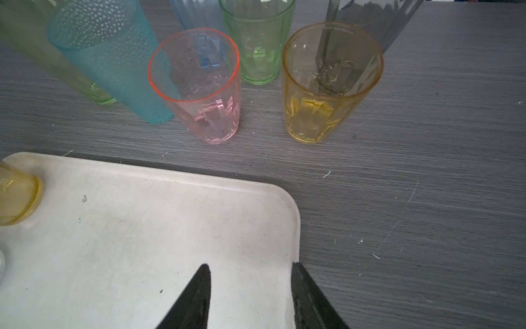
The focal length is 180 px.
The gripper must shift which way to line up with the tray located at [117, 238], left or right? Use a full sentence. The side of the gripper that the tray located at [117, 238] is on is the left.
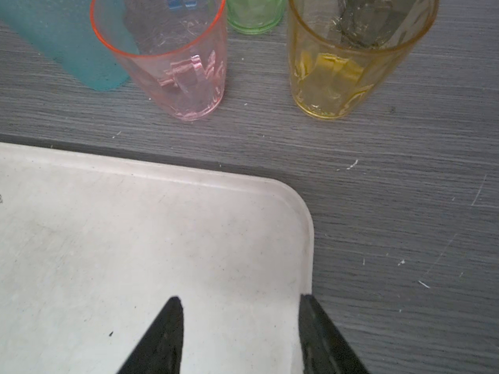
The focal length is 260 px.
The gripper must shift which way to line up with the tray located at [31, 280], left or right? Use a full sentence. The side of the gripper that the tray located at [31, 280] is on is the left.
